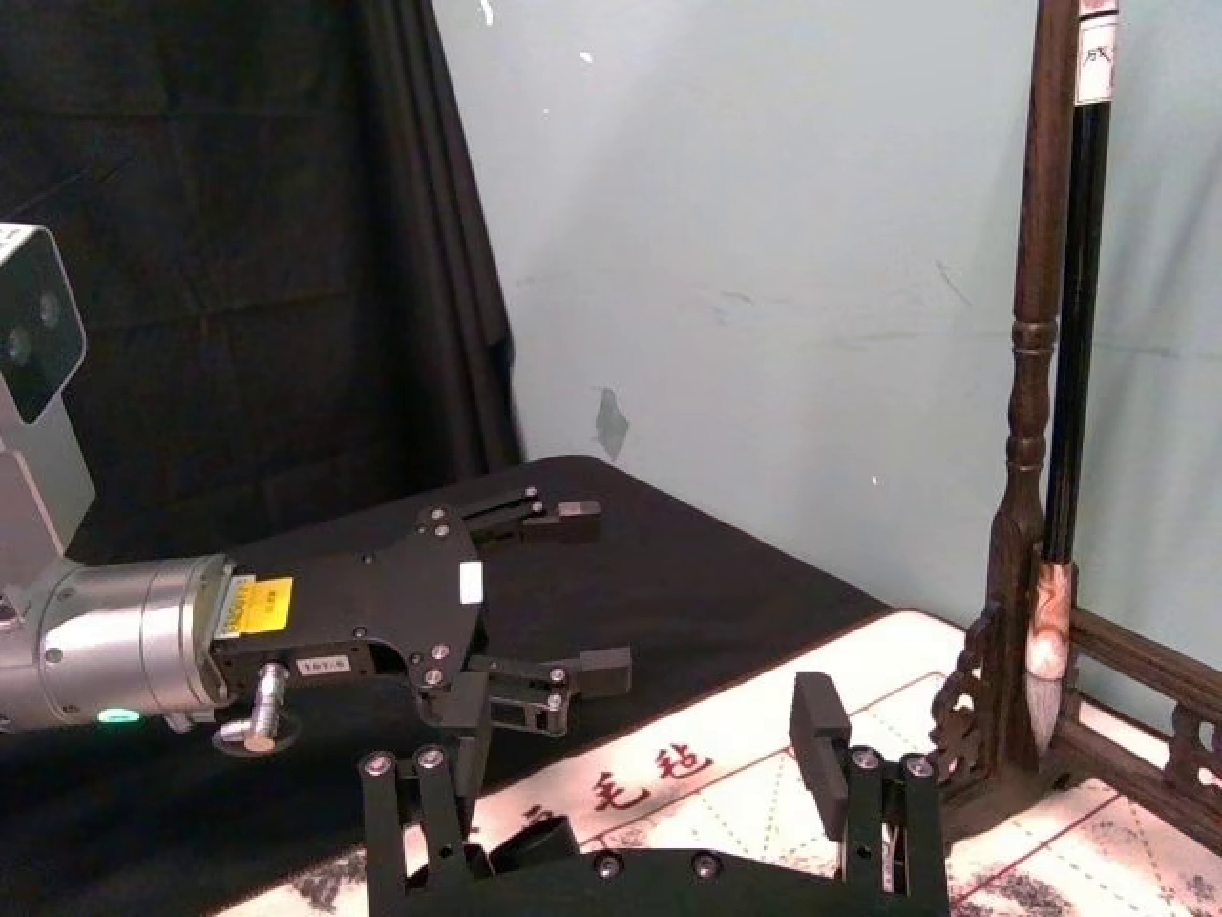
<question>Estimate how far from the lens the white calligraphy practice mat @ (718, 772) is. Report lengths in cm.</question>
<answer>34.6</answer>
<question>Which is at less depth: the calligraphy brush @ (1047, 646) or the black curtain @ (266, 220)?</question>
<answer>calligraphy brush</answer>
